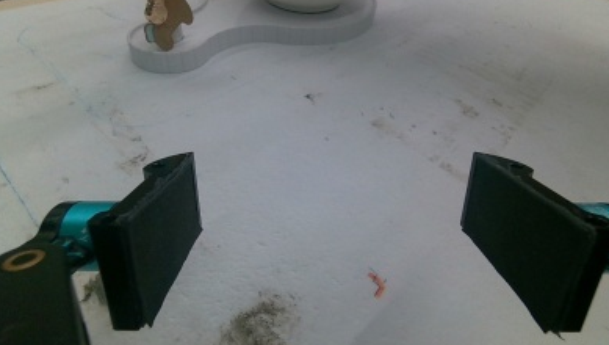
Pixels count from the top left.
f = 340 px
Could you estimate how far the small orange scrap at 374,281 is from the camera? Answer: ~5.9 in
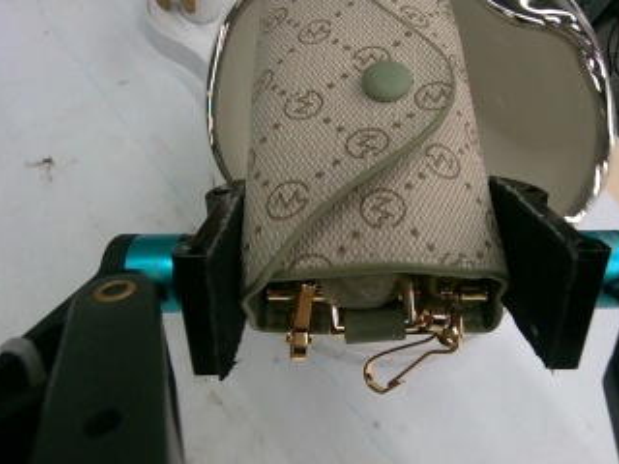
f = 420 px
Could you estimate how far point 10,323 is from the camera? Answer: ~6.6 in
